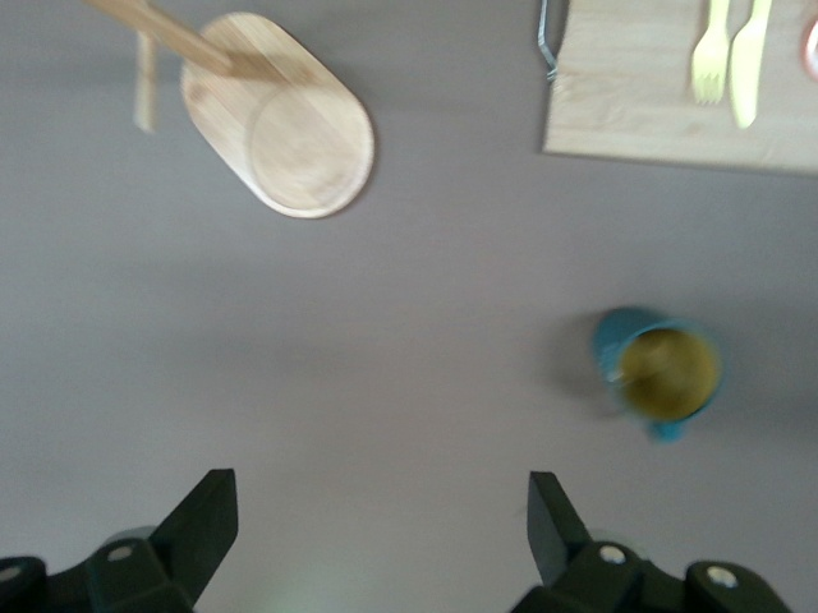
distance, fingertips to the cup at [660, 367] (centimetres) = 38.2
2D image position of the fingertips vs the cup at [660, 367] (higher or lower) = lower
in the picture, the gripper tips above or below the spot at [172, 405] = below
